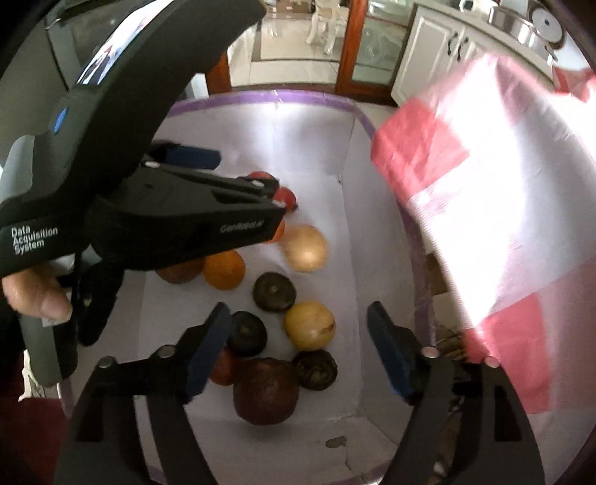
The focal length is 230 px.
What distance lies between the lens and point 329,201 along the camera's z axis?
271mm

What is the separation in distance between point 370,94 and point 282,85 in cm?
55.9

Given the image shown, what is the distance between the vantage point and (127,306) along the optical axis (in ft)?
0.610

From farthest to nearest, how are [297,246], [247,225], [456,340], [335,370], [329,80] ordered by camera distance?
[329,80], [456,340], [297,246], [335,370], [247,225]

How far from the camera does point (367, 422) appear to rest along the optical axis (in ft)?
0.493

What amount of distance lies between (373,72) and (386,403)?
1.558m

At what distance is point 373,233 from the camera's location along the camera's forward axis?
0.624 feet

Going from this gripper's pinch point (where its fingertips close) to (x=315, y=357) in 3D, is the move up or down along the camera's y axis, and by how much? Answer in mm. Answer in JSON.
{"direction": "down", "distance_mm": 58}

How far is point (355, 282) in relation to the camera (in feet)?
0.756

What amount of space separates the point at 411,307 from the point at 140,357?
26.0cm

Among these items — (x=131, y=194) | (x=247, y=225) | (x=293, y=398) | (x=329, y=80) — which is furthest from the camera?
(x=329, y=80)

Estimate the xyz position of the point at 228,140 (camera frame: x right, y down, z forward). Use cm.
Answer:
(-8.1, -12.3, 23.5)

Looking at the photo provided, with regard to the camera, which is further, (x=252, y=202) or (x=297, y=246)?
(x=297, y=246)

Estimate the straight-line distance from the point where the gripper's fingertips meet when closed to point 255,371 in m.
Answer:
0.070

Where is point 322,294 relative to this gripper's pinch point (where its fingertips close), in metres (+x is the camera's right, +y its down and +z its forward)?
(0.022, 0.010, 0.095)

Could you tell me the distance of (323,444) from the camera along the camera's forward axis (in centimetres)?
13.1

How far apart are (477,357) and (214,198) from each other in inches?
4.80

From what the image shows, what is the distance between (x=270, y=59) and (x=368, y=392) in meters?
2.118

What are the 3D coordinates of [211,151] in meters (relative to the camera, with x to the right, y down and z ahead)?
(-0.072, -0.079, 0.167)

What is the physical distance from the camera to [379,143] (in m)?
0.089

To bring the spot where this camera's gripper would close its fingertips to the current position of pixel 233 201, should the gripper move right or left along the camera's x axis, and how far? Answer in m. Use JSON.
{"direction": "left", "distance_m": 0.029}

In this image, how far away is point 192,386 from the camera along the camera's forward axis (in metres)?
0.060

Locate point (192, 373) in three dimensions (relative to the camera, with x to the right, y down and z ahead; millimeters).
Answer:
(-36, 43, 63)

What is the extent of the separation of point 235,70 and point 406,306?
74.34 inches

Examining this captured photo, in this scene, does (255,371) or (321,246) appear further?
(321,246)

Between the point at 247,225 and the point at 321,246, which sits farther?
the point at 321,246

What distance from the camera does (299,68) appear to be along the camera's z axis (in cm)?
133.1
